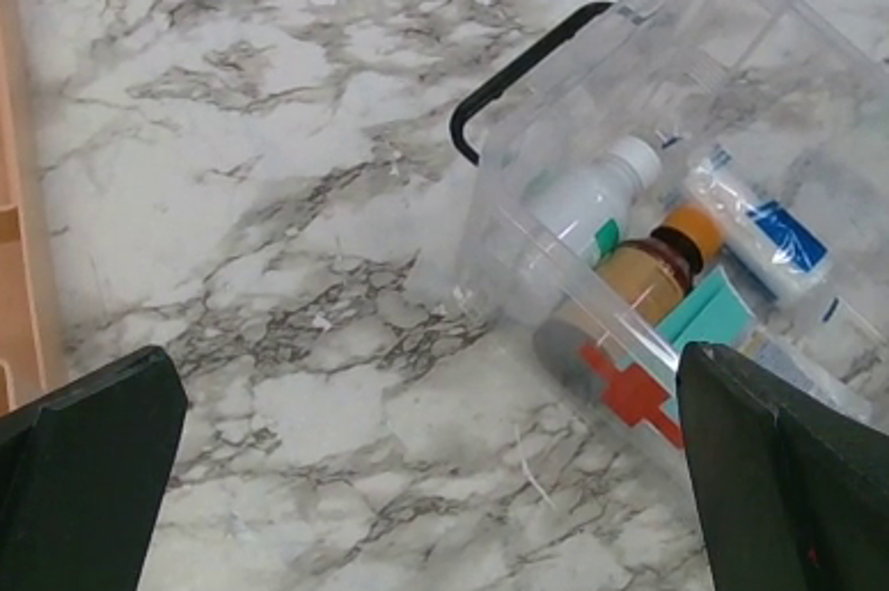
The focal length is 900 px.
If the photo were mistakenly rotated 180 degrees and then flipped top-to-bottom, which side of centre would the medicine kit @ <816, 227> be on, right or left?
Left
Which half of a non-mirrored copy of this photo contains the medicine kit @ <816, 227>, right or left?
Right
